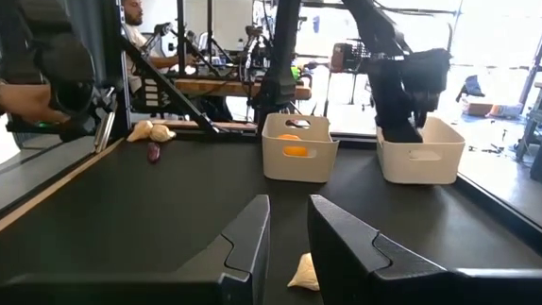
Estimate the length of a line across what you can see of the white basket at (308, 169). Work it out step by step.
Real span: about 13.0 cm
Opposite edges: (262, 145), (336, 151)
Apparent span = sqrt((336 - 262)^2 + (151 - 145)^2) = 74 px
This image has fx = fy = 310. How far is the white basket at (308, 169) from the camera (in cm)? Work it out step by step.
Depth = focal length * real span / apparent span = 310 * 13.0 / 74 = 54.5 cm
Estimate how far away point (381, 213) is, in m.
0.464
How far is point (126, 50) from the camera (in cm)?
72.1
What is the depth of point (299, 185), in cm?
54.8
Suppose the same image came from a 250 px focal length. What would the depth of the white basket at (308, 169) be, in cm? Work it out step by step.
Depth = focal length * real span / apparent span = 250 * 13.0 / 74 = 43.9 cm
